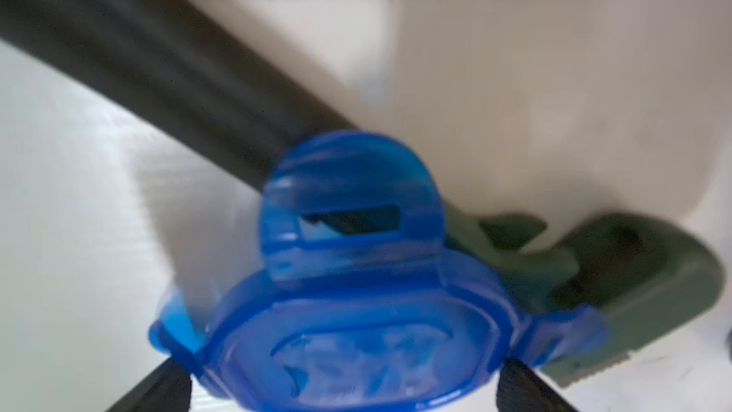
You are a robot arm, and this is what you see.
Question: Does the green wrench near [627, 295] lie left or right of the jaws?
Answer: right

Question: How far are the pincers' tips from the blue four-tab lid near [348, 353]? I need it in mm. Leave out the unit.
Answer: 18

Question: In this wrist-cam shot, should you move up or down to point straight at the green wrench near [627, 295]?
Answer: up

